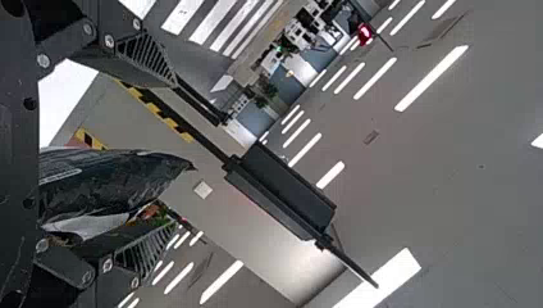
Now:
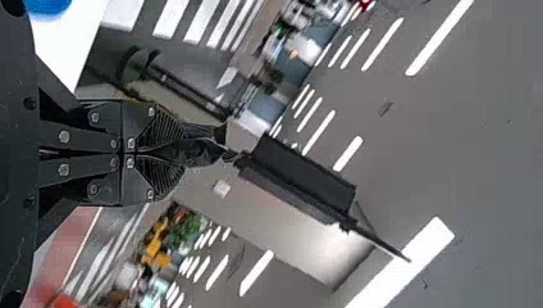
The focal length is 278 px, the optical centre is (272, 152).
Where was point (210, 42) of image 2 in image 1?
[213, 46]
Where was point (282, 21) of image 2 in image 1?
[285, 39]
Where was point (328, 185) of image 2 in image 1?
[310, 201]
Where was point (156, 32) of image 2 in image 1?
[166, 25]
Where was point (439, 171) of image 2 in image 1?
[414, 204]
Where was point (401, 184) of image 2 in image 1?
[377, 212]
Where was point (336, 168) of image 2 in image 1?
[319, 186]
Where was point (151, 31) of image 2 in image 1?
[161, 23]
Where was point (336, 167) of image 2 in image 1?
[318, 186]
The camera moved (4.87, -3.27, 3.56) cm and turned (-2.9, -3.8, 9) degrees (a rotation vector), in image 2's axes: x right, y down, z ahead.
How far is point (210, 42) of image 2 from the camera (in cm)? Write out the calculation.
Match in image 1: (213, 46)
Lens distortion: small
Corrected for the turn = (213, 46) rotated by (2.9, 3.8, -9) degrees = (214, 40)
Disparity in x = 214 − 210 = 4 px, too small to triangulate
Depth by eye ≈ 398.5 cm
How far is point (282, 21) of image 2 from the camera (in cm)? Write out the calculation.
Match in image 1: (285, 39)
Lens distortion: small
Corrected for the turn = (285, 39) rotated by (2.9, 3.8, -9) degrees = (285, 20)
Disparity in x = 285 − 282 = 3 px, too small to triangulate
Depth by eye ≈ 921.7 cm
